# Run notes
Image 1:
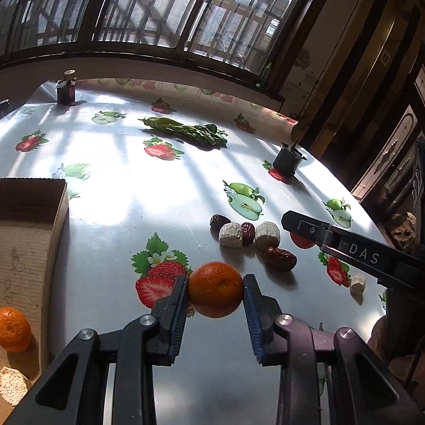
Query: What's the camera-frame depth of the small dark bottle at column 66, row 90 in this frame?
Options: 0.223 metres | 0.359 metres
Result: 0.359 metres
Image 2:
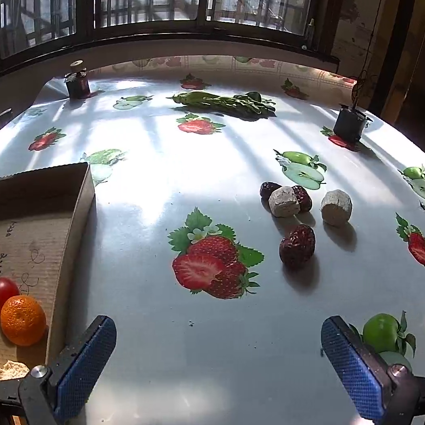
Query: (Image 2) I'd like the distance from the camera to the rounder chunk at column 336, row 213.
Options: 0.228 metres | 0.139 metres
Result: 0.228 metres
